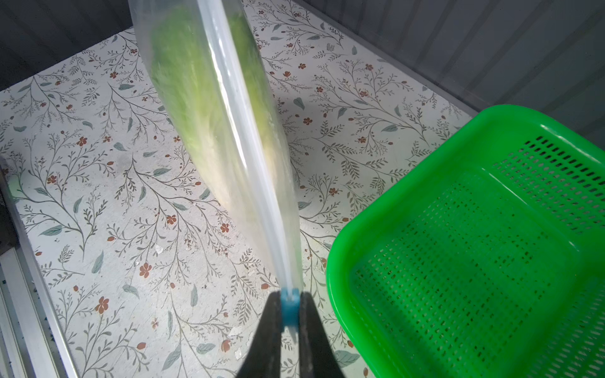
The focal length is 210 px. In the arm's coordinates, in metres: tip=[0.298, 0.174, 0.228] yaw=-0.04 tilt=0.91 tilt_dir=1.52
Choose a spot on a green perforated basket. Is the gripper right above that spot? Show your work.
Green perforated basket: pixel (467, 266)
Going straight down, the gripper lands at: (289, 305)
Gap right in the image ≈ 0.253 m
Gap up in the image ≈ 0.031 m
Image right, in the arm's axes = (cos(yaw), sin(yaw)) = (cos(-0.04), sin(-0.04)) = (0.999, -0.040)
Image up, in the arm's axes = (-sin(yaw), cos(yaw)) = (0.040, 0.999)
Move = gap right × image right + gap up × image up = 0.253 × (0.999, -0.040) + 0.031 × (0.040, 0.999) = (0.254, 0.021) m
Goal = tip + move = (0.298, 0.174) + (0.254, 0.021) = (0.552, 0.195) m
Distance to move = √(0.254² + 0.021²) = 0.255 m
Lined up (within 0.02 m)? 0.255 ≥ 0.02, so no
